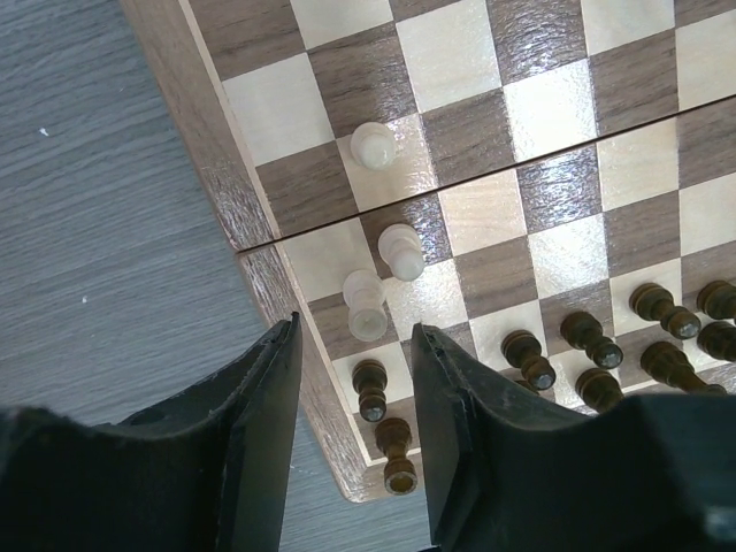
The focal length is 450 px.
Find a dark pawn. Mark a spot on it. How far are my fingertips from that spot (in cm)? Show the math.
Where the fingertips would meet: pixel (358, 333), depth ~ 14.9 cm
Dark pawn: pixel (581, 330), depth ~ 18.5 cm
Ahead = object depth - fingertip depth = 18.5 - 14.9 = 3.6 cm
Right of the fingertips ~ 9.1 cm
Down from the fingertips ~ 0.3 cm
Distance = sqrt(ahead**2 + right**2 + down**2) = sqrt(3.6**2 + 9.1**2 + 0.3**2) = 9.8 cm
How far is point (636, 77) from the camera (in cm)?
15.7
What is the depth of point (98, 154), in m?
0.180
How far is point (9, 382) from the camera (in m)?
0.216
